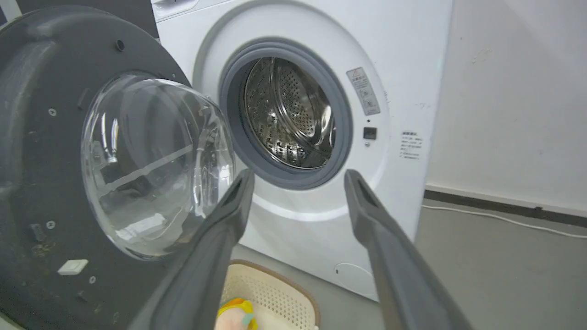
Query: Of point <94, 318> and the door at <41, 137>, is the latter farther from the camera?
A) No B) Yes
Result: A) No
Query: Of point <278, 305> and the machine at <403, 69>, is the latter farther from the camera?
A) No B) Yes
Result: A) No
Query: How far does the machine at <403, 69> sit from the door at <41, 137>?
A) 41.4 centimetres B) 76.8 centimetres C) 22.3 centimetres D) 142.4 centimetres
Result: A) 41.4 centimetres
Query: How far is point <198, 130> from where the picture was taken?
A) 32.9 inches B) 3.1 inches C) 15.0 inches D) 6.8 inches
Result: C) 15.0 inches
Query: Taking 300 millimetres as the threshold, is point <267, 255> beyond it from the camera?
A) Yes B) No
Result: A) Yes
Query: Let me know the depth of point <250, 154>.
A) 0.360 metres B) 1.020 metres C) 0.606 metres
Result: C) 0.606 metres
